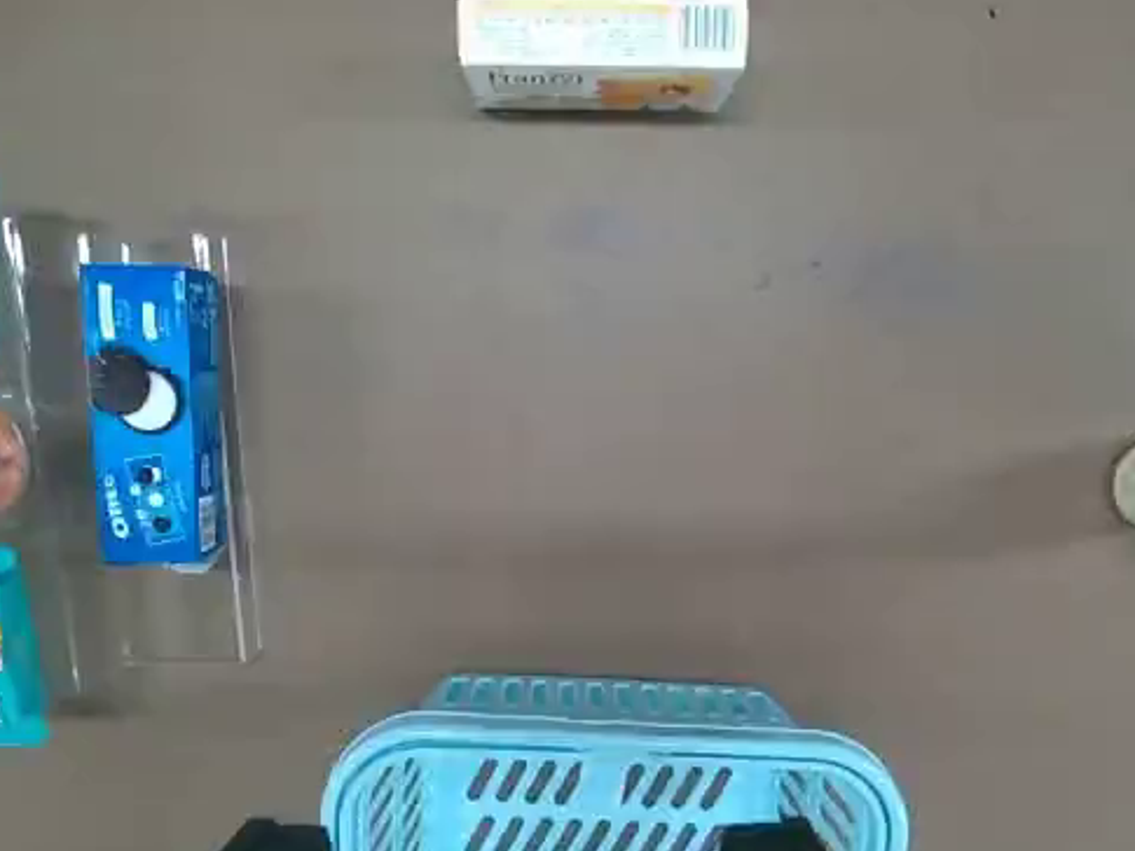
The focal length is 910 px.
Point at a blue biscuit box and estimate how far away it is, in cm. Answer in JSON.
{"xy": [148, 314], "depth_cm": 51.7}
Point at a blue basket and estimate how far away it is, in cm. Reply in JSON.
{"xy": [523, 824], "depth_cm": 67.9}
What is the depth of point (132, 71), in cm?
56.6
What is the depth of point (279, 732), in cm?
66.1
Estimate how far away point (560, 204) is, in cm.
58.9
